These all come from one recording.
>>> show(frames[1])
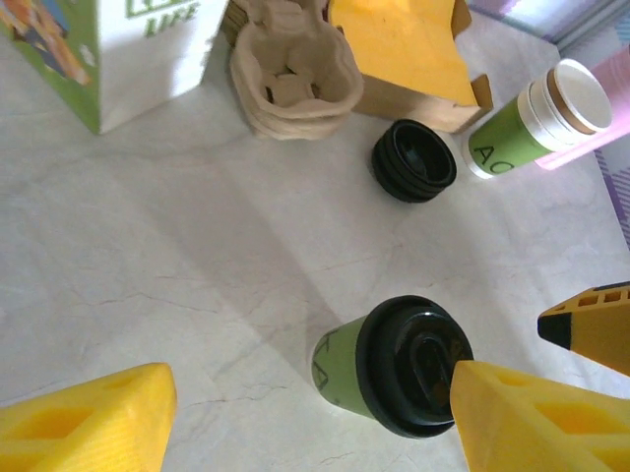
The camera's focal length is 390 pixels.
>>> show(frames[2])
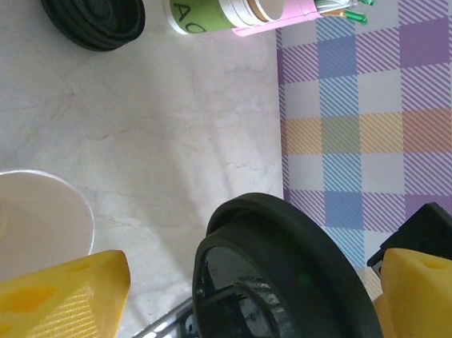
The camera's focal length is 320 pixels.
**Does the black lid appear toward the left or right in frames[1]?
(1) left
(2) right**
(2)

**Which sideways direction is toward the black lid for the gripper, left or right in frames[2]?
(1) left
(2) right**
(1)

